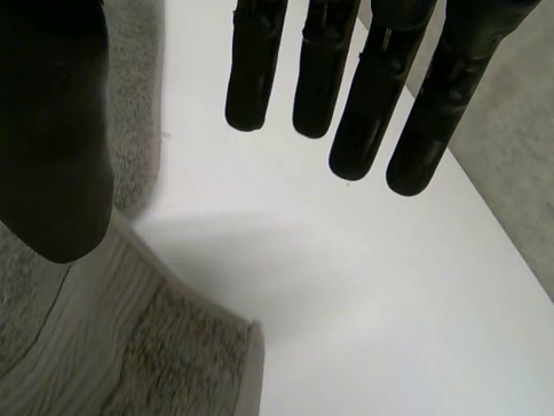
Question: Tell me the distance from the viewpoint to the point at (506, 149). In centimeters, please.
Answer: 62.2 cm.

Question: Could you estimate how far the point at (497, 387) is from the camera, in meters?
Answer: 0.415 m or so.

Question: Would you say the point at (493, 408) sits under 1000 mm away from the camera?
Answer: yes

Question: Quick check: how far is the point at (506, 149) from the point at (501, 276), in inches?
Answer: Just about 7.2 in.

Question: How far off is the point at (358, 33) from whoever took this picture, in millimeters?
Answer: Its depth is about 728 mm.

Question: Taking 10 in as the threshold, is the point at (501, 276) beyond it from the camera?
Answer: yes

